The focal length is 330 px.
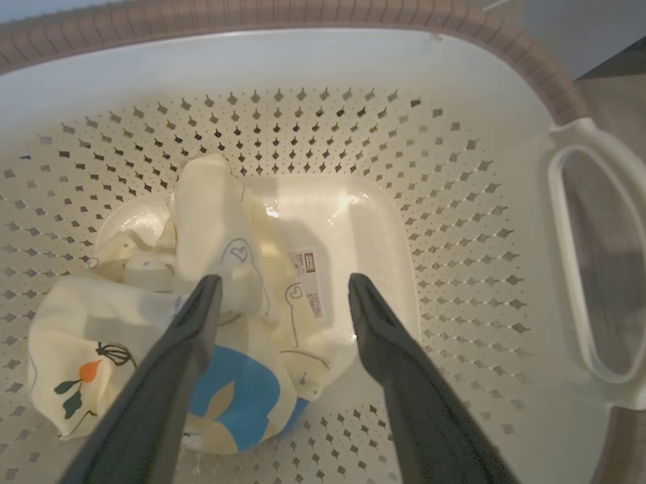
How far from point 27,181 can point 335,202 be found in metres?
0.214

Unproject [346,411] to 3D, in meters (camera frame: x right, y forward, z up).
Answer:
(0.014, 0.210, -0.107)

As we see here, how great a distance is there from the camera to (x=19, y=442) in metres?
0.161

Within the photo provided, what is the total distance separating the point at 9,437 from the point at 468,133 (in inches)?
11.63

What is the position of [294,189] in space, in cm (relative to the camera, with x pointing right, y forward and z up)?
(-2.4, 26.6, 4.2)

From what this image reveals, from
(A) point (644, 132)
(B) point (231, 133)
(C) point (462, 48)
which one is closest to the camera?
(C) point (462, 48)

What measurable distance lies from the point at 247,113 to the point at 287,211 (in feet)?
0.290

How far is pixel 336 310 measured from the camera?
0.258m

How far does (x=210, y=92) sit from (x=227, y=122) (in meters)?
0.026

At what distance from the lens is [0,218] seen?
17.5 cm

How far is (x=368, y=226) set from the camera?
0.834 feet

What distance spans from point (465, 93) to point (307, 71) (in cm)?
7.7

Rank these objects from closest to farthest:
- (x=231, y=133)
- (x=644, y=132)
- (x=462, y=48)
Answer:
(x=462, y=48)
(x=231, y=133)
(x=644, y=132)

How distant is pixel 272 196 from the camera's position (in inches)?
10.34

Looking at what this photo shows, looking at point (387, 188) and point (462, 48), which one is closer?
point (462, 48)

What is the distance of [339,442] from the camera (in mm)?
189

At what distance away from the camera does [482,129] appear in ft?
0.512

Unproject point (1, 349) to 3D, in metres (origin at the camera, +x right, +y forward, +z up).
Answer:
(-0.180, 0.160, -0.061)

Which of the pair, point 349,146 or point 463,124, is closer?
point 463,124

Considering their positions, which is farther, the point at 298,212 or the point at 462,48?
the point at 298,212

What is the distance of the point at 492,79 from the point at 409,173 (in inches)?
2.92

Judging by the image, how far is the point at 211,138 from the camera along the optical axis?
20.9cm

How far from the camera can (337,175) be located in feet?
0.856
